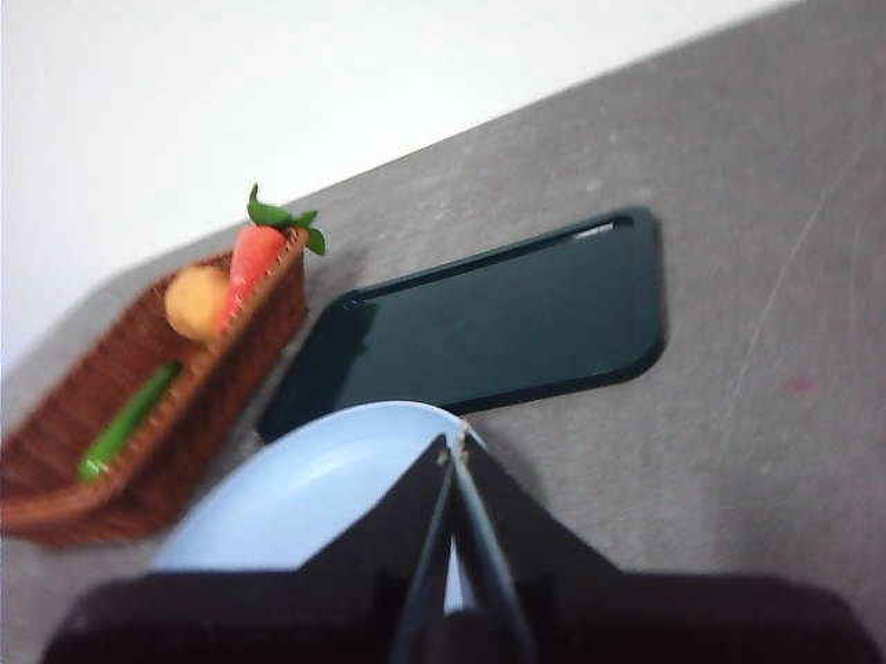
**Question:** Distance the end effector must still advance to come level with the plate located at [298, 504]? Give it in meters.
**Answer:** 0.186

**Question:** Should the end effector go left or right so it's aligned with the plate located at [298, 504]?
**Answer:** left

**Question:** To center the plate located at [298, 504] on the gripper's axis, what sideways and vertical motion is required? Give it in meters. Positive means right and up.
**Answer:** -0.087, -0.144

